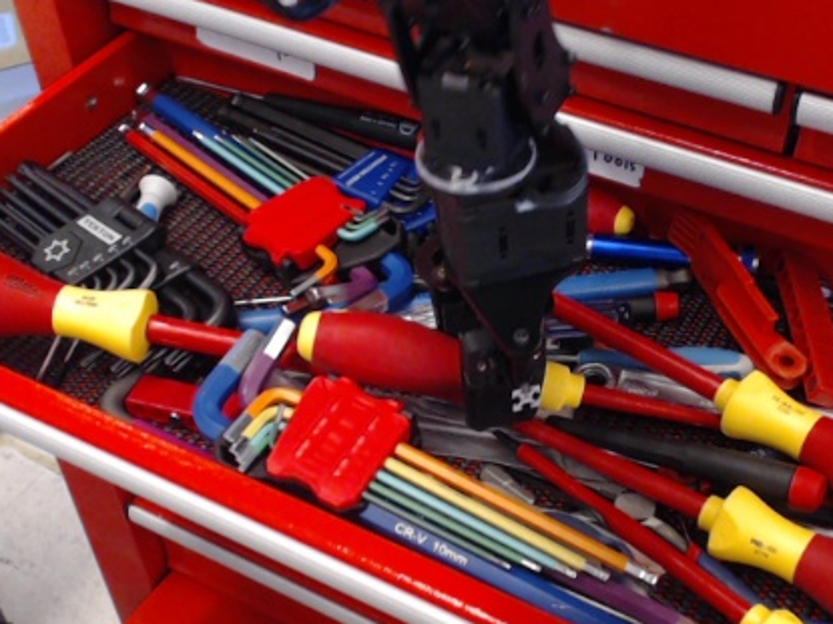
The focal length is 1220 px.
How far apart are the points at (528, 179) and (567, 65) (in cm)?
3.9
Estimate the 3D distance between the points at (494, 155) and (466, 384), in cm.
8.9
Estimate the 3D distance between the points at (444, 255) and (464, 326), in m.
0.051
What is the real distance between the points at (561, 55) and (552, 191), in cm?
4.4
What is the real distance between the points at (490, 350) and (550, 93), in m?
0.089
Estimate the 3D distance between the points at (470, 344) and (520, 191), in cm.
5.7
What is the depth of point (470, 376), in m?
0.425
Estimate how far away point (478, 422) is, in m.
0.447
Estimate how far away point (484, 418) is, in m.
0.445
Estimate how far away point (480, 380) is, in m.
0.426
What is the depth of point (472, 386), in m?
0.429
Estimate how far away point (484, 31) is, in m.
0.386
